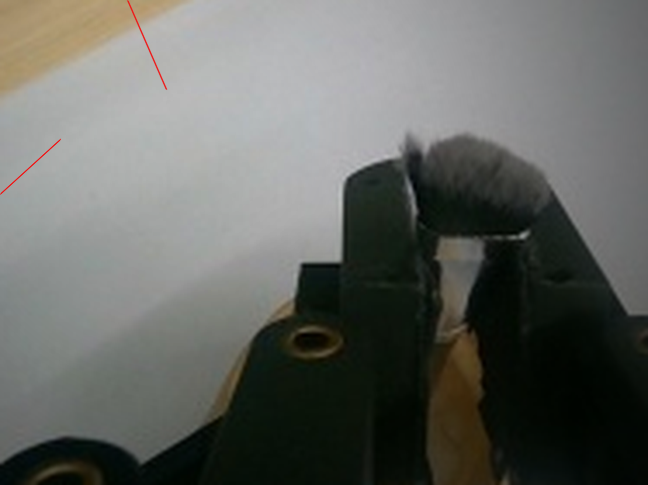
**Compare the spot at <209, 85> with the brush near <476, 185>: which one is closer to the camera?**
brush near <476, 185>

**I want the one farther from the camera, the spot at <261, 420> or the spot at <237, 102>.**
spot at <237, 102>

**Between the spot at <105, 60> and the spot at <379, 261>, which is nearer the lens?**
spot at <379, 261>

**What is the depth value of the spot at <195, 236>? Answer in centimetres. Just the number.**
27

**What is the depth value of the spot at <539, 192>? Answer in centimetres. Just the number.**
9

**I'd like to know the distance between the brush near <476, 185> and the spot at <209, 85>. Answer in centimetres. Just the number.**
21

